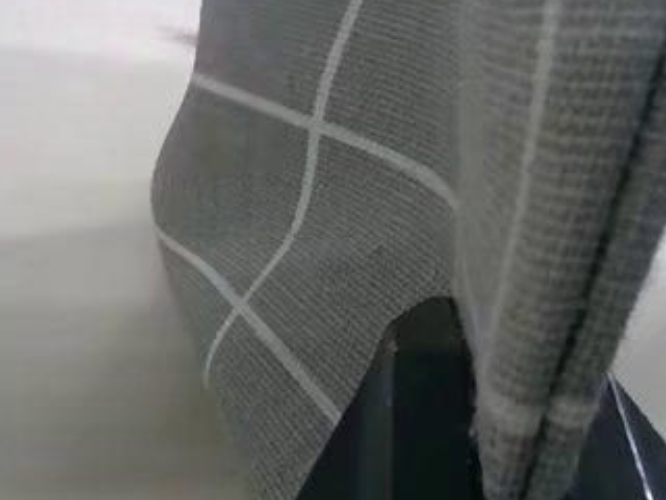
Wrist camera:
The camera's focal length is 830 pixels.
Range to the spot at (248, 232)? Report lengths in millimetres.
141

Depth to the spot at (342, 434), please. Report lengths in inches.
2.6

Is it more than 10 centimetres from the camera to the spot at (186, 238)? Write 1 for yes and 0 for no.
1

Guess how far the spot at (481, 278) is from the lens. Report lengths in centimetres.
6.3

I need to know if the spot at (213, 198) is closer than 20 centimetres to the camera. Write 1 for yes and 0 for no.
1

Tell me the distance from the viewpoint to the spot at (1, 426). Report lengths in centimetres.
15.3

